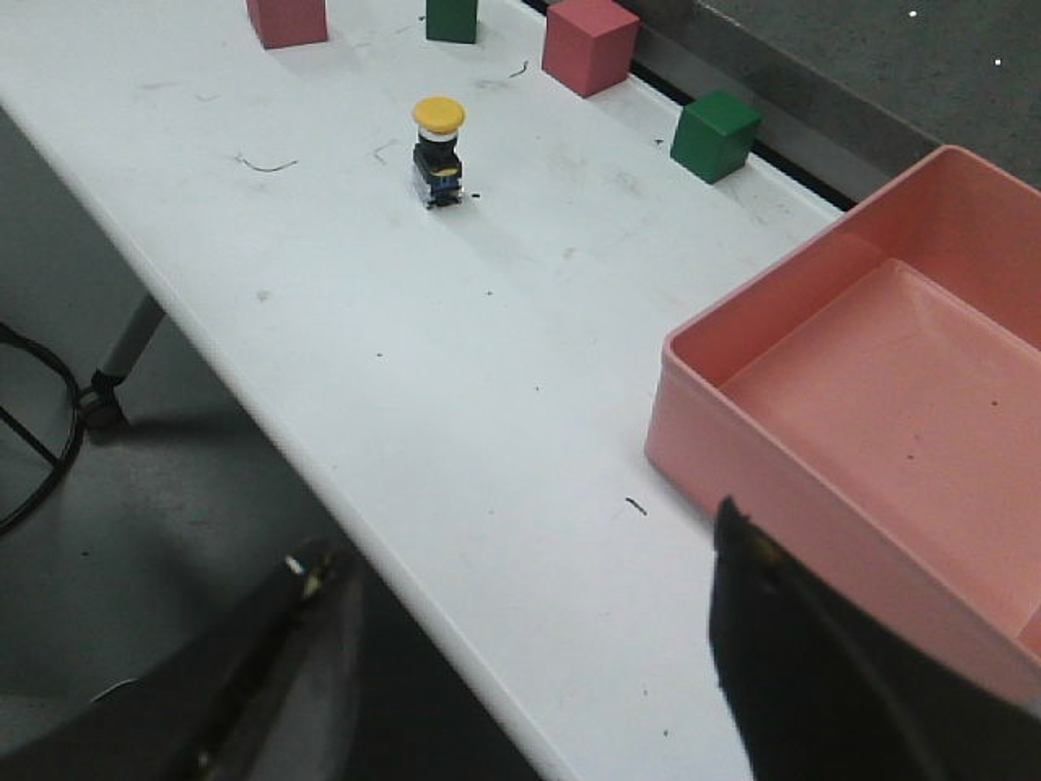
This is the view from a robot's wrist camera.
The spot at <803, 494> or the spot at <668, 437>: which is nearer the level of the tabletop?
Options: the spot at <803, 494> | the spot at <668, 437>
the spot at <668, 437>
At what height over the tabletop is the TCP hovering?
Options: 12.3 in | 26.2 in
12.3 in
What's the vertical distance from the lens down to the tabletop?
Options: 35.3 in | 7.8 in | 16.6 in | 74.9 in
16.6 in
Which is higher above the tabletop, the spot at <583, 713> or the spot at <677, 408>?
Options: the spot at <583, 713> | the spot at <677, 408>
the spot at <677, 408>
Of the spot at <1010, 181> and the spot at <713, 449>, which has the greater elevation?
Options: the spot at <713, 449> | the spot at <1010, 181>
the spot at <1010, 181>
